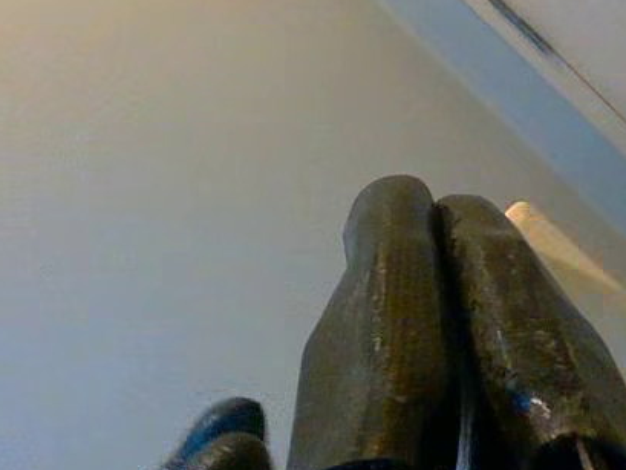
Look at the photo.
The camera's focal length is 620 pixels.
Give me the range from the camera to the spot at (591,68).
I'd say 89.0 centimetres.
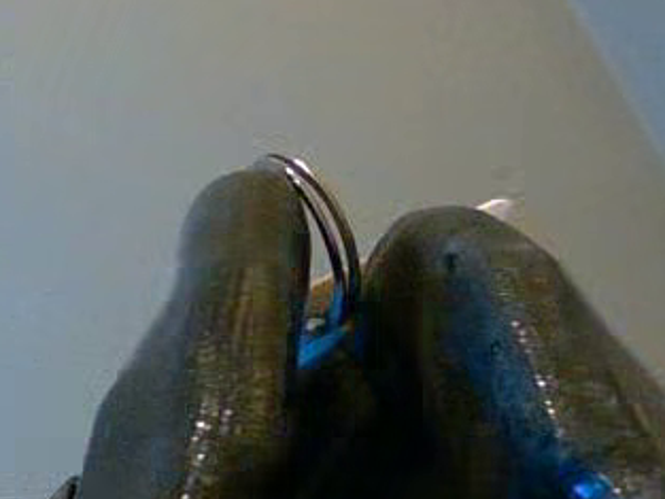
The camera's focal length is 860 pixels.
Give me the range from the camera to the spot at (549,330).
I'd say 6.8 centimetres.
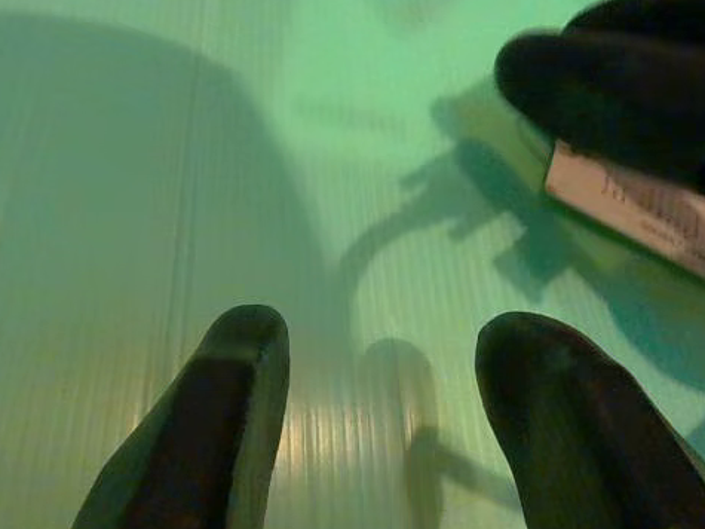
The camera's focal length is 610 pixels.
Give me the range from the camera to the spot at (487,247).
I'd say 15.8 centimetres.
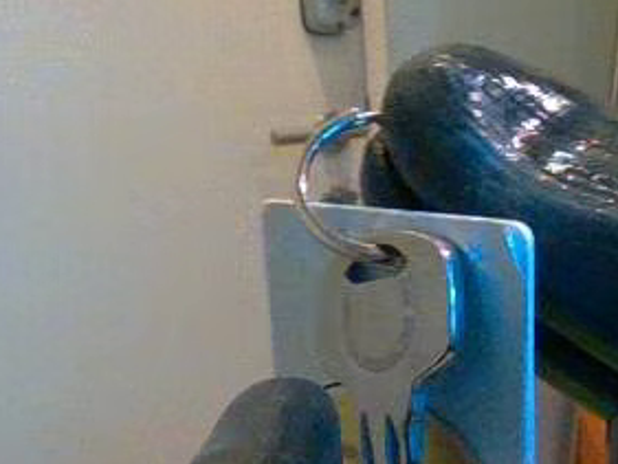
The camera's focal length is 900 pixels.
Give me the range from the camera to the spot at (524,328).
I'd say 10.0 centimetres.
